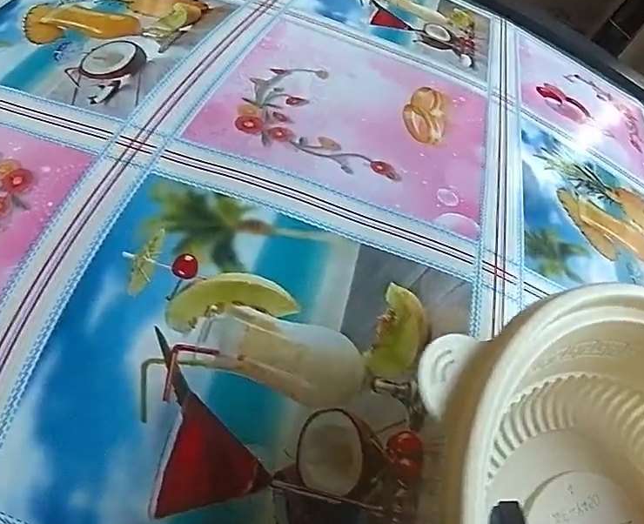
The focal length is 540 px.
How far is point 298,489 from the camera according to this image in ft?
0.434

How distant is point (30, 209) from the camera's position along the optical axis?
16.5 cm

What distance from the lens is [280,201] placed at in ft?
0.639

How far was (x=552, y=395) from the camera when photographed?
0.496 feet

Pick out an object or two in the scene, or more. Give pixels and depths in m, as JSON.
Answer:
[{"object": "cream bowl", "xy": [636, 468], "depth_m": 0.152}, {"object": "patterned tablecloth", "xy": [17, 296], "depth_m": 0.145}]

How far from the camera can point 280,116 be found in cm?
22.6

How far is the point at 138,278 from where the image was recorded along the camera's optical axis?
0.160 metres

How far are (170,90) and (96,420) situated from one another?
14.5 centimetres

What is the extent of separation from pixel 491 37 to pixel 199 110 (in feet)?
0.807

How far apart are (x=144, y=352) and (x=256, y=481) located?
0.158ft

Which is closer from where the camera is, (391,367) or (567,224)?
(391,367)

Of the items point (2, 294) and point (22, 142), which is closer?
point (2, 294)

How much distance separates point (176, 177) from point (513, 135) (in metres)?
0.182

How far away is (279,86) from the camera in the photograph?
24.0 cm

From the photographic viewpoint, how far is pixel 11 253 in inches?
6.02

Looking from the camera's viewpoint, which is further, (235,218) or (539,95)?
(539,95)

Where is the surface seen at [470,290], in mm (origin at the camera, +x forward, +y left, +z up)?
(194, -55, -10)

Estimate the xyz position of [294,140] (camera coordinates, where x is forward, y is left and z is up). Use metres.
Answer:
(0.218, 0.012, 0.050)
